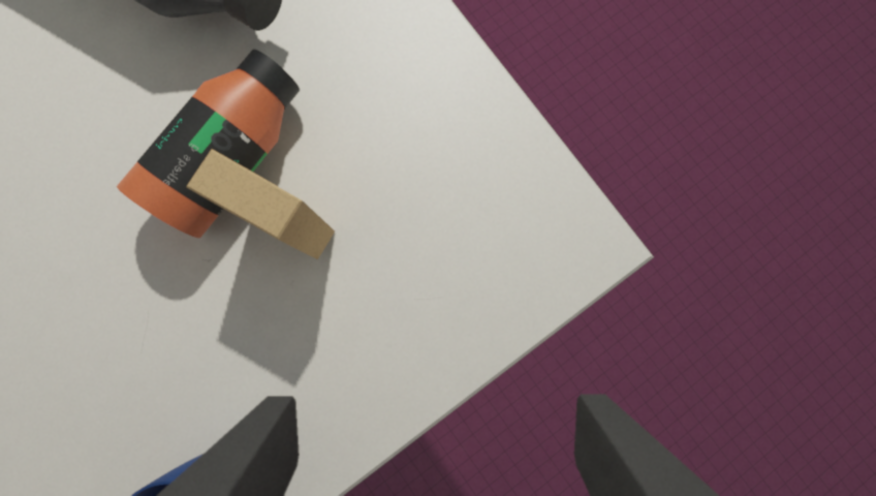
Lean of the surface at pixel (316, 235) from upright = 0°
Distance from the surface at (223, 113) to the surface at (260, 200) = 0.06 m
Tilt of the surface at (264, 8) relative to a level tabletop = 90°
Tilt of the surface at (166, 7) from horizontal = 82°
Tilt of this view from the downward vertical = 8°
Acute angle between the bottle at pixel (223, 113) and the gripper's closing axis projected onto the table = 55°
